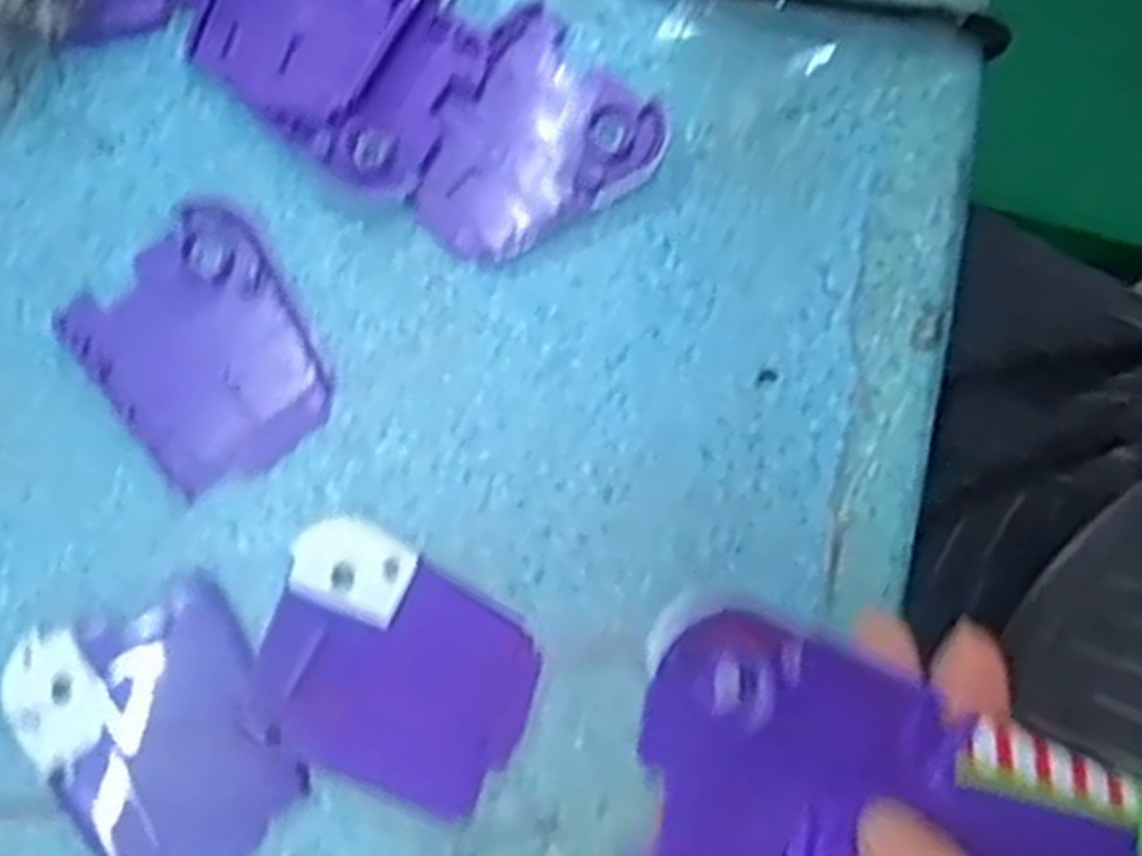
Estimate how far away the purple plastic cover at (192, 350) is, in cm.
31.7
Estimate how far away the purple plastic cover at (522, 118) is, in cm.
32.8
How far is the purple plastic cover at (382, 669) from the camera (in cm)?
29.7
